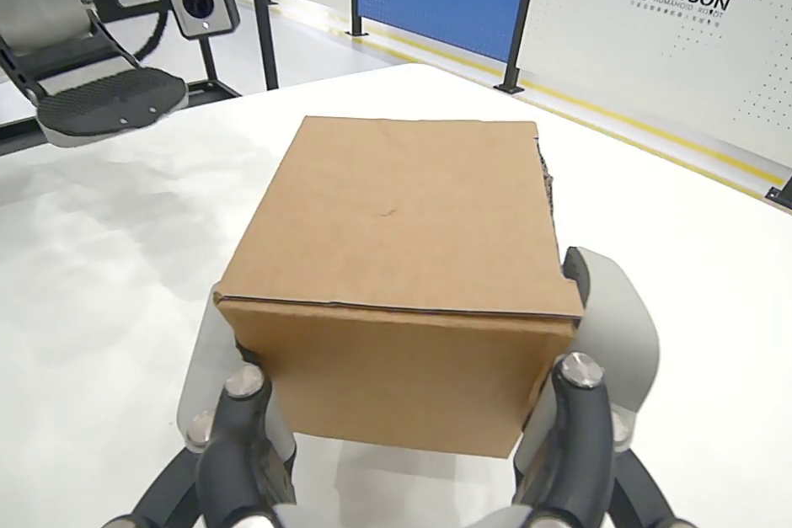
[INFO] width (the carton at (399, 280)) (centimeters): 8.0
